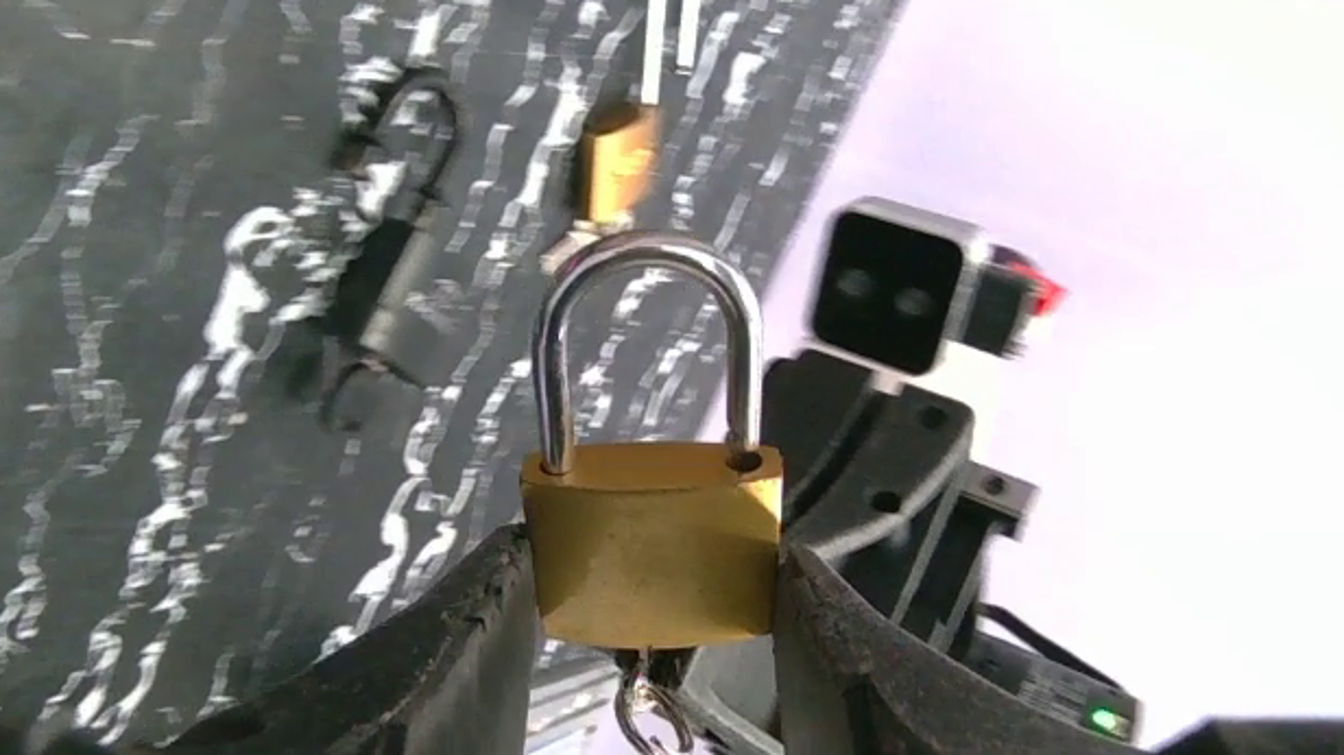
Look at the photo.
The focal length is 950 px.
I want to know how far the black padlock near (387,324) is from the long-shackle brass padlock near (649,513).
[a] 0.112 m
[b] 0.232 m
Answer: [b] 0.232 m
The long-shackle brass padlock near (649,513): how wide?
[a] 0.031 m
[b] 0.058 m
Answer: [a] 0.031 m
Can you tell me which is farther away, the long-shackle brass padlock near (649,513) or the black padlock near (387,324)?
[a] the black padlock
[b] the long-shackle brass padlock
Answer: [a] the black padlock
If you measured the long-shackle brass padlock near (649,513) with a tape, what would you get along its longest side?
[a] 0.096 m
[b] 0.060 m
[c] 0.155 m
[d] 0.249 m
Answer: [b] 0.060 m
